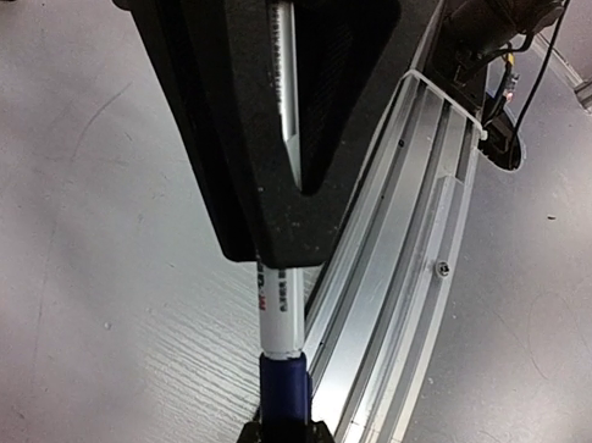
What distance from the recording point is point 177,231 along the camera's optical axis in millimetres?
229

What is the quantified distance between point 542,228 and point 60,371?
16.35 inches

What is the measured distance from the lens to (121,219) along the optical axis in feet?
0.71

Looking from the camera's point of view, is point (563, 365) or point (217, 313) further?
point (563, 365)

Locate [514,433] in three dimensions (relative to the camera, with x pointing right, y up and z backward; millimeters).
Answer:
(175, -169, -271)

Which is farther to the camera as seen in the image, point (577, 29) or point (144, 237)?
point (577, 29)

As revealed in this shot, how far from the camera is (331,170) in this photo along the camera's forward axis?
0.09m

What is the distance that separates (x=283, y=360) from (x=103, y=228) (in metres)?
0.16

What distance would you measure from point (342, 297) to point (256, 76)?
195 millimetres

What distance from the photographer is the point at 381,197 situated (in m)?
0.29

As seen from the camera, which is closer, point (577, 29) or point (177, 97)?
point (177, 97)

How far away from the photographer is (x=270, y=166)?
7.7 centimetres

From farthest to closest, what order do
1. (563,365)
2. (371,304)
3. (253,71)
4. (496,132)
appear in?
(496,132) → (563,365) → (371,304) → (253,71)

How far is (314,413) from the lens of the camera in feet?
0.71

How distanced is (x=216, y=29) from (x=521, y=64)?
1.777ft

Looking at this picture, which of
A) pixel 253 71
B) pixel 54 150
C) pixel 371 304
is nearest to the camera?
pixel 253 71

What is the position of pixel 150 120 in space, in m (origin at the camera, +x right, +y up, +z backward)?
(-0.090, 0.063, -0.243)

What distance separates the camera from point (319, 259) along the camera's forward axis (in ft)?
0.28

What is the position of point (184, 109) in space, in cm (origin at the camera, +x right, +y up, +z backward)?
(-2.4, 2.4, -8.5)

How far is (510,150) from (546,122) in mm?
126

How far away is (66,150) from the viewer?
214 millimetres

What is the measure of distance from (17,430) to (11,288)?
0.07 m

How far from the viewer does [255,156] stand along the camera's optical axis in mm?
75
